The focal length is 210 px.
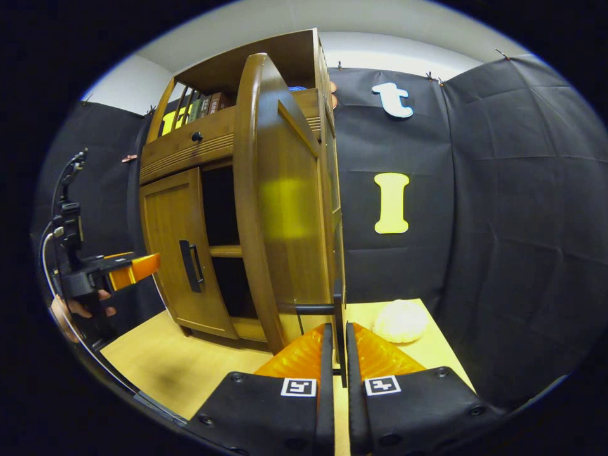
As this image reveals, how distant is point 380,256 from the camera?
0.935 meters

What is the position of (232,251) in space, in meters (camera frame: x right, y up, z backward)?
(-0.173, -0.063, -0.464)

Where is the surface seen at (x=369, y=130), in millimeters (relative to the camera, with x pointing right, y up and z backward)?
(300, 544, -838)

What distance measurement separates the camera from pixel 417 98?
2.477 feet

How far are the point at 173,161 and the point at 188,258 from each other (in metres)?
0.283

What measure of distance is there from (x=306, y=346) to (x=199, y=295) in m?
0.496

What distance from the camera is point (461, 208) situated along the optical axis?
30.27 inches

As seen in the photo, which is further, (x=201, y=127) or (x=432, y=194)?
(x=432, y=194)

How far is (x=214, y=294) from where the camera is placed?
1.531 ft

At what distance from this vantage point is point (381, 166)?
86.1 cm

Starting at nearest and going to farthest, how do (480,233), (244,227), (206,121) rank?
(244,227) → (206,121) → (480,233)

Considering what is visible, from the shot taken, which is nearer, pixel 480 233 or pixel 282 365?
pixel 282 365

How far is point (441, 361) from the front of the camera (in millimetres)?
344

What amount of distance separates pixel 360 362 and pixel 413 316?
21.77 inches

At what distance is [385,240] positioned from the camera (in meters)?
0.918

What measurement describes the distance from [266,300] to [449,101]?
1326mm

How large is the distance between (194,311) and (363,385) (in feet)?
1.994

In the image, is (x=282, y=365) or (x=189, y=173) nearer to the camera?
(x=282, y=365)

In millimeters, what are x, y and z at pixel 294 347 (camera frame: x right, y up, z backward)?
(-8, -79, -100)

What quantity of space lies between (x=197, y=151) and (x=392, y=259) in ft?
3.145

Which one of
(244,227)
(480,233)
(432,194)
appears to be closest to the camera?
(244,227)

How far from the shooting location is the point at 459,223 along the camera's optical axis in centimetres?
79.0

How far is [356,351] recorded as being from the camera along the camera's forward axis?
8.8 centimetres
